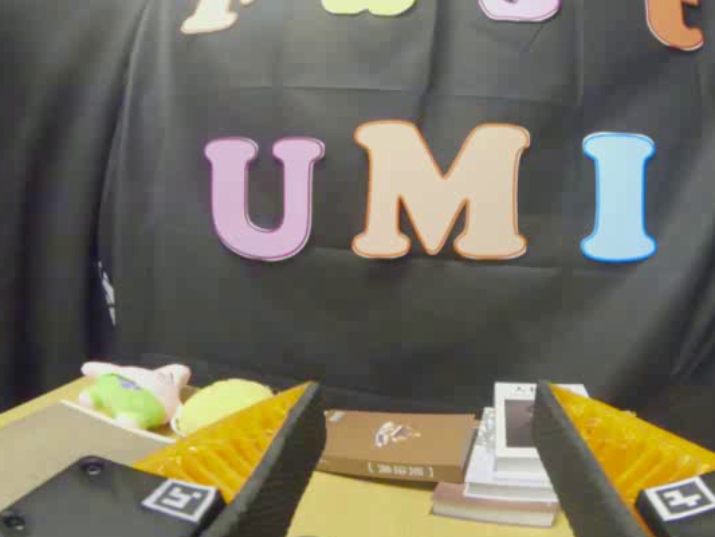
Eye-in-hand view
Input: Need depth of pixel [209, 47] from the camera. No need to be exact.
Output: About 102 centimeters from the camera.
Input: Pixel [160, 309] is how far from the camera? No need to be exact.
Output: Maybe 114 centimeters.
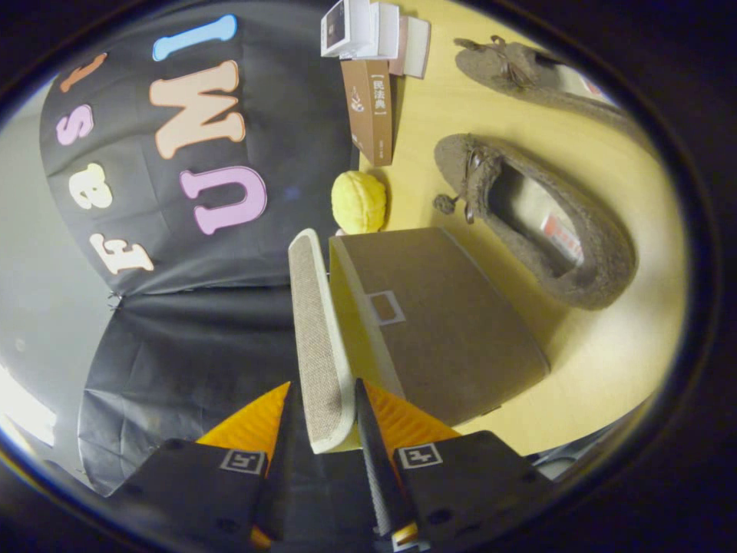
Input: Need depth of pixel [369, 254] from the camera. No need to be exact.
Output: About 29 centimeters from the camera.
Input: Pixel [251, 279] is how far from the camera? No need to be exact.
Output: Maybe 117 centimeters.
